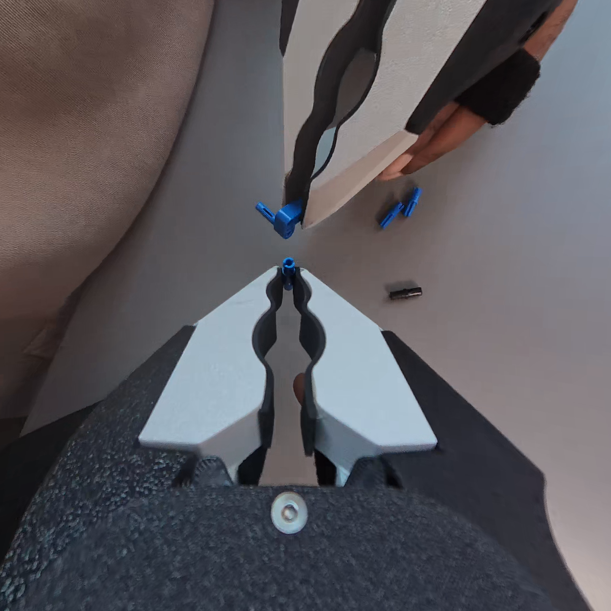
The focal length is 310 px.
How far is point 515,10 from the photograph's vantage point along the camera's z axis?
8.2cm

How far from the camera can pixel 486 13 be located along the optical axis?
0.278ft

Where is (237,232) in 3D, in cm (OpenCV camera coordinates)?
(-4.4, -4.8, 19.5)

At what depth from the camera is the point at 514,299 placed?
0.162 m

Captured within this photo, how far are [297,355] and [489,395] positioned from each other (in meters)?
0.101

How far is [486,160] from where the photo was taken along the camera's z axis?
0.169 metres

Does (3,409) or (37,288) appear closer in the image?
(37,288)

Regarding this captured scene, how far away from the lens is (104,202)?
183mm

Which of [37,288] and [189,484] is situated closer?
[189,484]

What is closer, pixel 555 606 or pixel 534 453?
pixel 555 606

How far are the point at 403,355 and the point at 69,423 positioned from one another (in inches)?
8.34

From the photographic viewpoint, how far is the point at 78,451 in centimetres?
6.1

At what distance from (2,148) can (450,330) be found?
0.239m

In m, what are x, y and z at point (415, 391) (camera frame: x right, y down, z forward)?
(0.027, 0.021, 0.077)

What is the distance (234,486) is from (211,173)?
0.197 meters

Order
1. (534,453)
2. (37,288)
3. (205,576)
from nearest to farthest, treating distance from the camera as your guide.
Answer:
1. (205,576)
2. (534,453)
3. (37,288)

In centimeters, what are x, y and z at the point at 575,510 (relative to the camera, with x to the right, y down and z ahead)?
(12.4, 9.4, 15.0)

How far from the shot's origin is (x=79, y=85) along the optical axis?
6.08 inches

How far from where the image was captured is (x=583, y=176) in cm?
16.0

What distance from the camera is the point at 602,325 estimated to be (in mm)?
154

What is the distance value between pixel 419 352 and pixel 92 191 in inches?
8.29

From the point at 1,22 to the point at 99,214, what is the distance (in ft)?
0.291

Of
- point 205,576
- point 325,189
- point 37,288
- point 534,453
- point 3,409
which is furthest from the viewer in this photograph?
point 3,409
